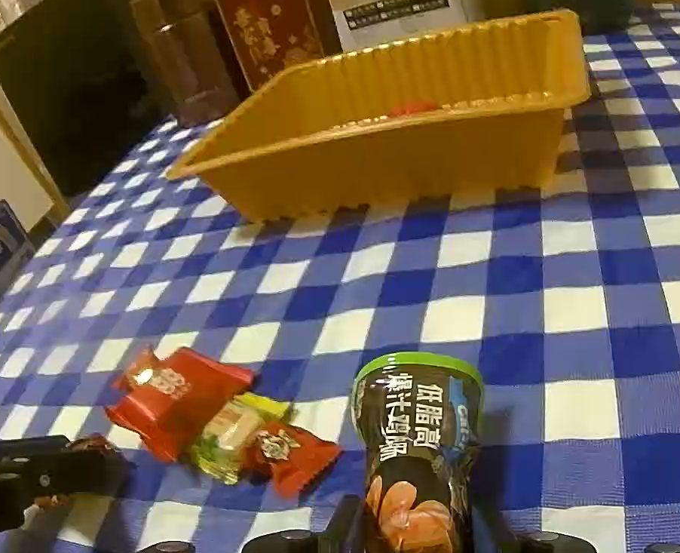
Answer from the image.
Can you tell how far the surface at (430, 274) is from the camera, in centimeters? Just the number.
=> 28.8
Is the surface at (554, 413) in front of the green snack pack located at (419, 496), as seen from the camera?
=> no
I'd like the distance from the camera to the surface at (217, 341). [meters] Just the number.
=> 0.311
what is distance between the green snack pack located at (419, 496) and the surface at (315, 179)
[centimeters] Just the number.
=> 26.3
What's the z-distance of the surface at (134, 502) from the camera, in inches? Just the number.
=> 9.2
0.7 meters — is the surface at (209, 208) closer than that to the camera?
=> yes
